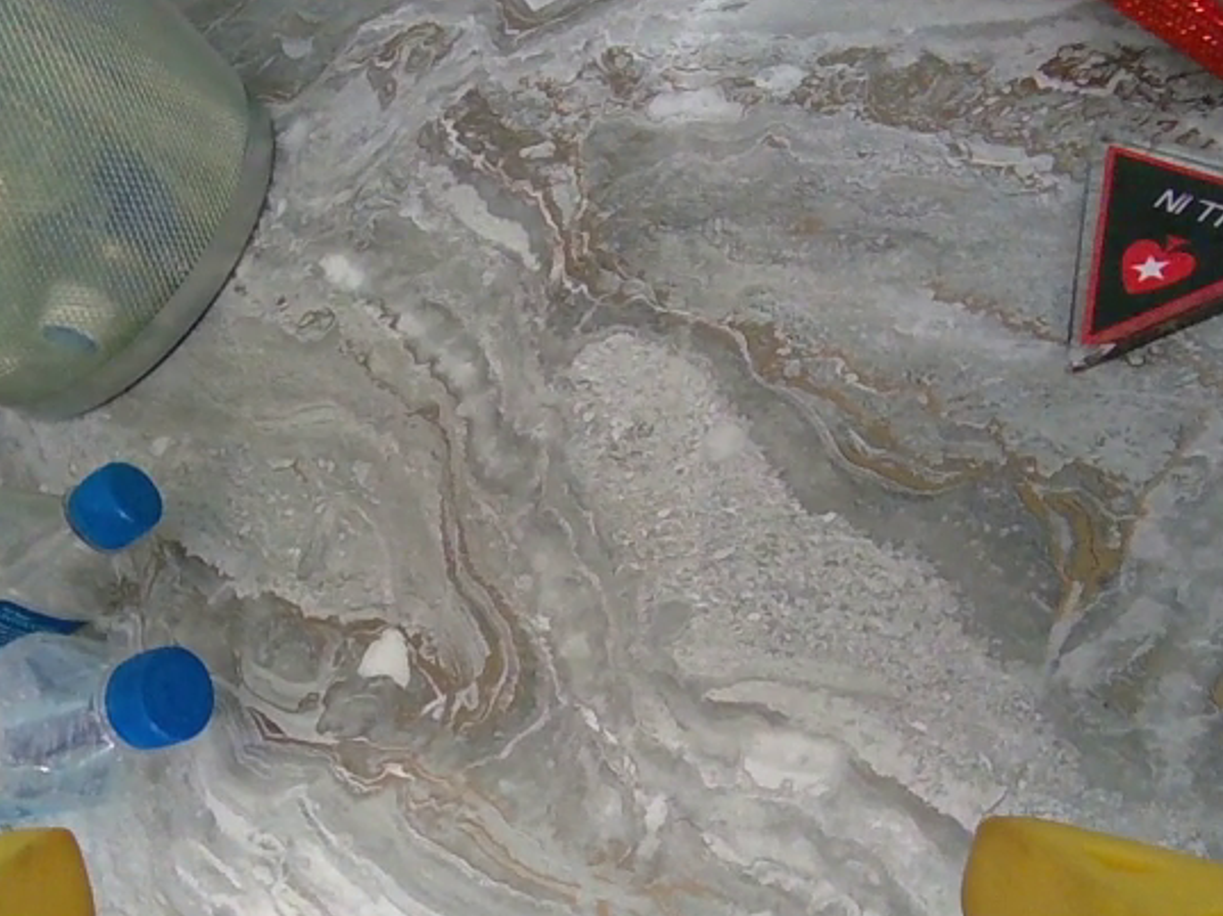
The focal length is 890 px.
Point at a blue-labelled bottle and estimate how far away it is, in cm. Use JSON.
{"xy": [12, 734], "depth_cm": 28.7}
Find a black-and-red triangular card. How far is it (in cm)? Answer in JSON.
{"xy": [1162, 247], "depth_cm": 21.1}
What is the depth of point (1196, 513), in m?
0.194
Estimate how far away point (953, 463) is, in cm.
22.4
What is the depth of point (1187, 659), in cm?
18.5
